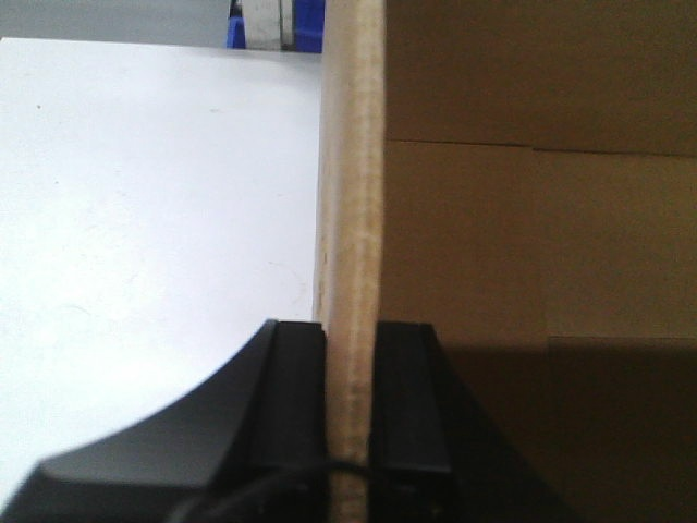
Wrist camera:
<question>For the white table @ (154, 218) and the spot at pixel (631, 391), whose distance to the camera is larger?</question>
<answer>the white table @ (154, 218)</answer>
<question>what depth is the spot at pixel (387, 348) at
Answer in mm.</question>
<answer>98 millimeters</answer>
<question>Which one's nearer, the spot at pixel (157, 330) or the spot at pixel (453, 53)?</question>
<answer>the spot at pixel (453, 53)</answer>
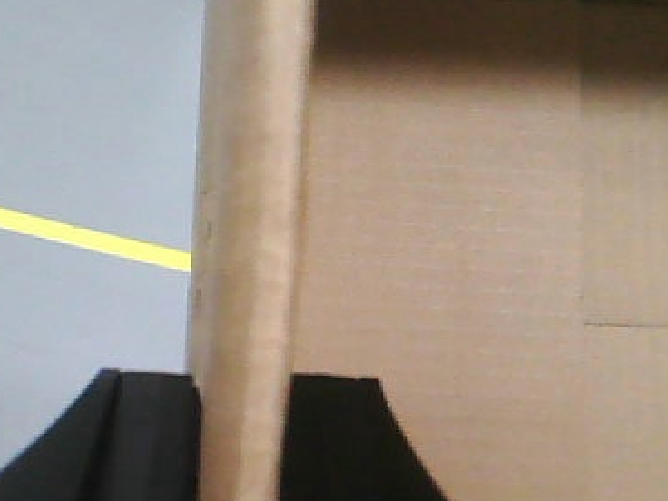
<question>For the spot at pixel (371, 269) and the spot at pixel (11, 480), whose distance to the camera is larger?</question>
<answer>the spot at pixel (371, 269)</answer>
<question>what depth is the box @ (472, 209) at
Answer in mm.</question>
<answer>321 millimeters</answer>
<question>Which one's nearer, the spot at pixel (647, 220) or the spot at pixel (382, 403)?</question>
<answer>the spot at pixel (382, 403)</answer>
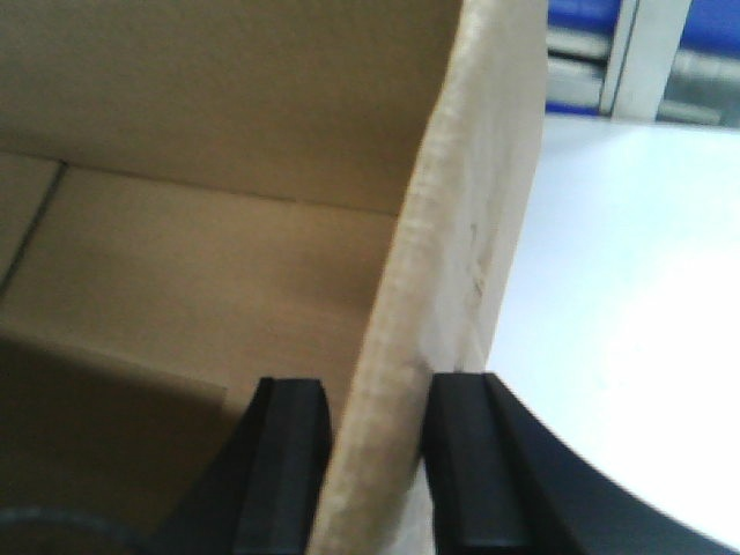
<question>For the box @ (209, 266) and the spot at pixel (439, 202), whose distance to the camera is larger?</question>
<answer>the box @ (209, 266)</answer>
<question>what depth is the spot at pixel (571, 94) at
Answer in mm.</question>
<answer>677 millimeters</answer>
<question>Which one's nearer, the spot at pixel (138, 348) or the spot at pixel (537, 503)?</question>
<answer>the spot at pixel (537, 503)</answer>
